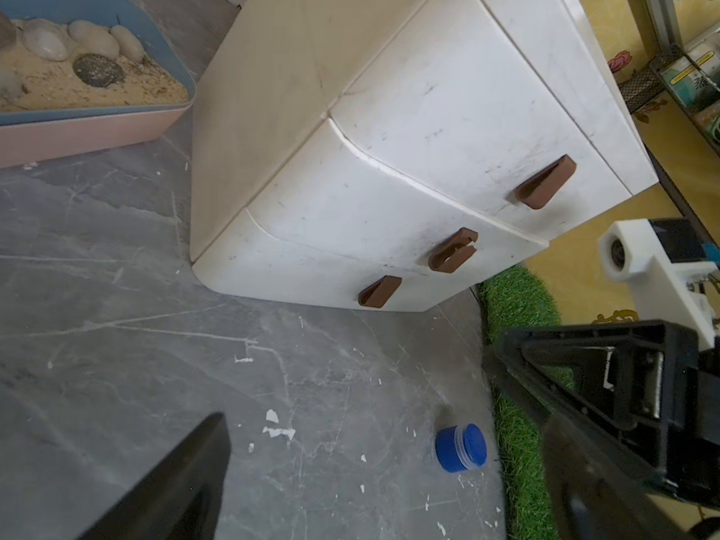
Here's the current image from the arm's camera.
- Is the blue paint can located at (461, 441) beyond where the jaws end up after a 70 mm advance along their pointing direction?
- yes
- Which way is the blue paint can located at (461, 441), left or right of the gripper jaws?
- Should be right.
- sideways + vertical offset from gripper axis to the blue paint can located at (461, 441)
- Move the gripper 70 mm right and 215 mm down.
